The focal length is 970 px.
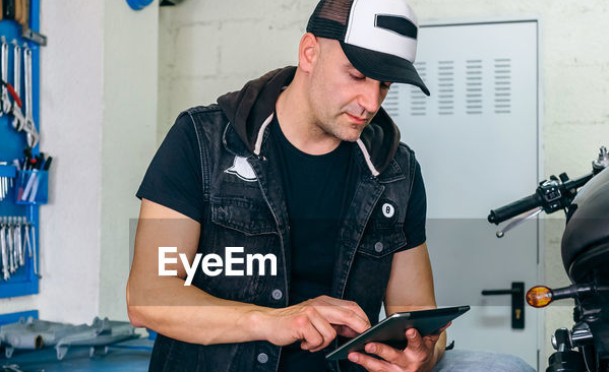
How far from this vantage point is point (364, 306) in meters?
2.09

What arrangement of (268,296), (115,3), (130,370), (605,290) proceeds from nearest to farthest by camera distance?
1. (605,290)
2. (268,296)
3. (130,370)
4. (115,3)

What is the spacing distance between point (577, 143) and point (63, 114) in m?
1.91

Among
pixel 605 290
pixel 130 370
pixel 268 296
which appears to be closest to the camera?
pixel 605 290

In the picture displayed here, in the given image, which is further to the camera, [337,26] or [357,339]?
[337,26]

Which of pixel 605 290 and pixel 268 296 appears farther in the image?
pixel 268 296

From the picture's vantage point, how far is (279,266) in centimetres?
199

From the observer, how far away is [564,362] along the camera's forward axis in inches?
56.2

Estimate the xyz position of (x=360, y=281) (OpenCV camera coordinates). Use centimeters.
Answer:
(12, 21, 209)

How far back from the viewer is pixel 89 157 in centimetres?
352

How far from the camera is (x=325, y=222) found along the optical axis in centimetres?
208

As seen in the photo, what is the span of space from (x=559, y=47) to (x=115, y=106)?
1.68m

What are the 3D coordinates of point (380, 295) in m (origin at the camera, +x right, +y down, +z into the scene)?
(0.17, 0.24, 2.13)

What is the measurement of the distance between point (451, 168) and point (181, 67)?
1268mm

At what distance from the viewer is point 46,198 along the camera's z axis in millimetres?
3423

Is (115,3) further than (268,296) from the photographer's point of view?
Yes

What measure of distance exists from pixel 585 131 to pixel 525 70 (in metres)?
0.32

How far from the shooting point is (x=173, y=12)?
13.8 ft

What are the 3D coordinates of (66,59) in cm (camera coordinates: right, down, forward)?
(-85, -45, 352)

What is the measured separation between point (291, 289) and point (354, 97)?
1.39 feet

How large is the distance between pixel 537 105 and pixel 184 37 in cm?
152

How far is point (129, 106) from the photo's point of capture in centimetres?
367

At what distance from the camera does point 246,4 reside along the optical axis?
4093 millimetres
